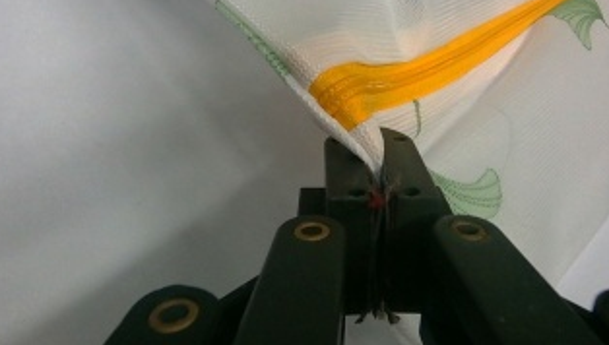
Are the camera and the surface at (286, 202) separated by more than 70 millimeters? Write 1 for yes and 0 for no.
1
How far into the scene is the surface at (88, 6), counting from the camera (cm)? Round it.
14 centimeters.
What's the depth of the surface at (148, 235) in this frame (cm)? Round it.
12 centimeters.
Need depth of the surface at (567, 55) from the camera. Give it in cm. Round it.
20 centimeters.
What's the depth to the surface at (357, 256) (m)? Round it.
0.08 meters.
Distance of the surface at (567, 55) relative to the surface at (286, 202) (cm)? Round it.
17 centimeters.
